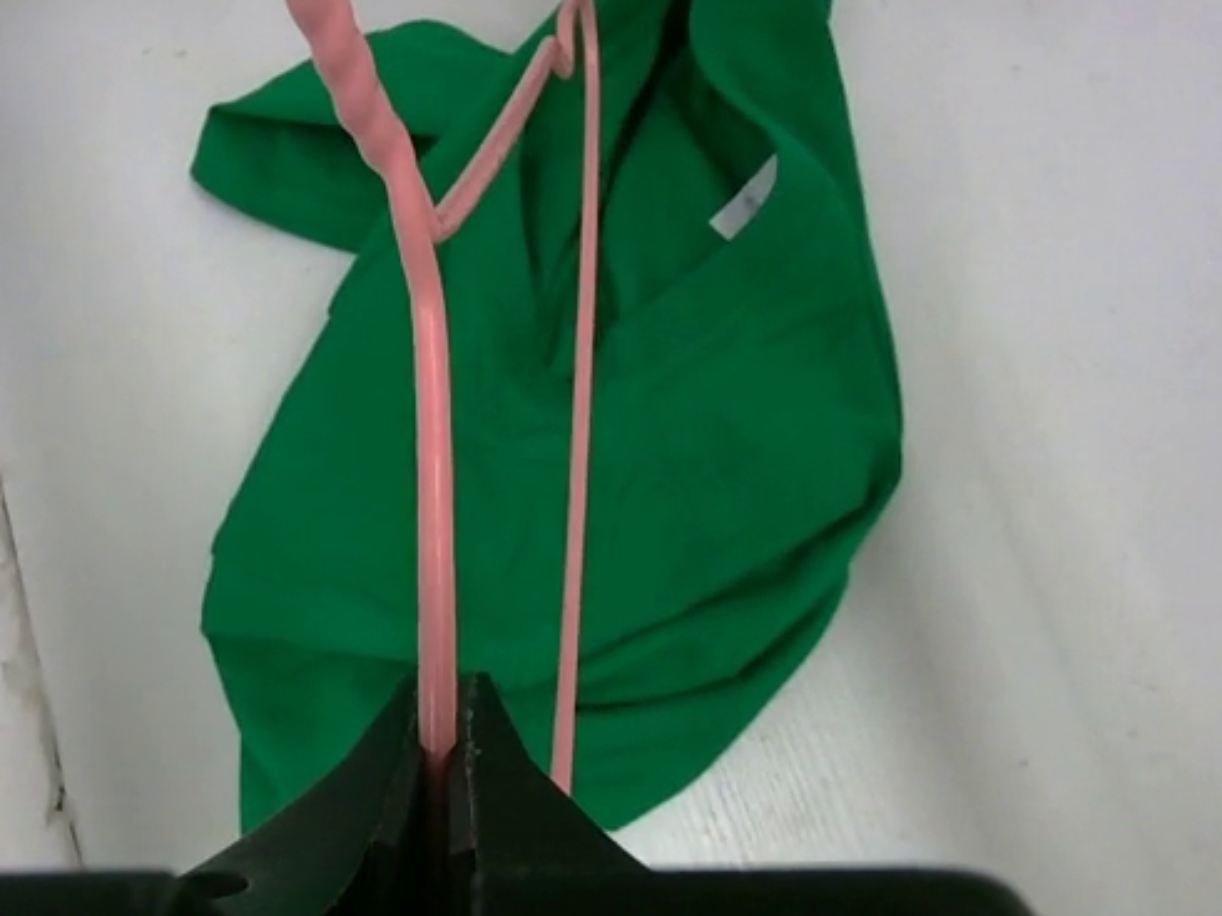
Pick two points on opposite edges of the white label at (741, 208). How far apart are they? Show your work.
Real size: about 2.8 cm
Edge pixels: (718, 233), (778, 170)
Size in the image = sqrt((778 - 718)^2 + (233 - 170)^2) = 87 px
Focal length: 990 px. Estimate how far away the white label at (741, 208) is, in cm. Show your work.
Distance from the camera = focal length * real size / size in the image = 990 * 2.8 / 87 = 31.9 cm
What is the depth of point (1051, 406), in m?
0.394
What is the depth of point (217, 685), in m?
0.377
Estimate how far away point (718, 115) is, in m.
0.350
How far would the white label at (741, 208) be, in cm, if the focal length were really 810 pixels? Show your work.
Distance from the camera = focal length * real size / size in the image = 810 * 2.8 / 87 = 26.1 cm
